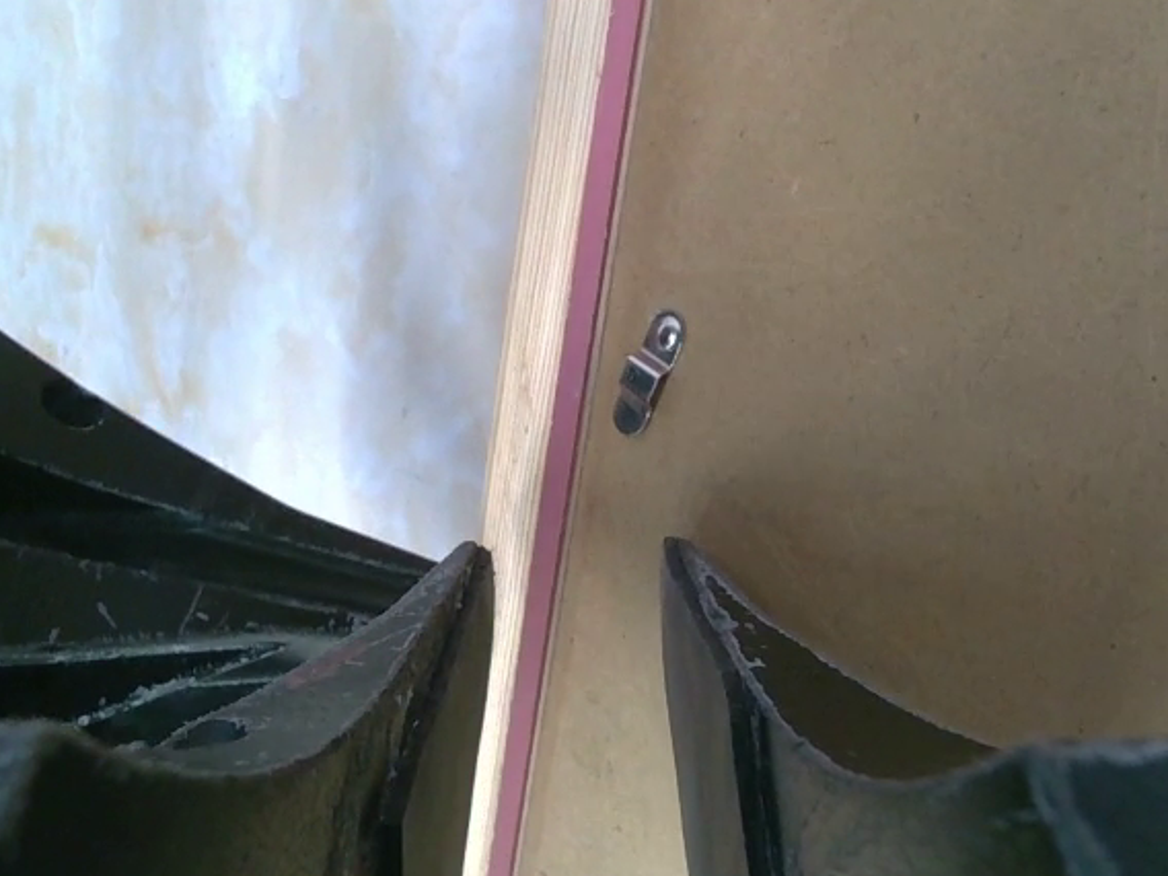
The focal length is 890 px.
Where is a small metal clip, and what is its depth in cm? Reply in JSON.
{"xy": [652, 362], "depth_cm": 15.1}
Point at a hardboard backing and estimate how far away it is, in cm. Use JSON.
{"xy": [1045, 225], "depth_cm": 11.0}
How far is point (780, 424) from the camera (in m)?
0.138
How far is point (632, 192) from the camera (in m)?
0.152
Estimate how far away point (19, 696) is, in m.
0.137
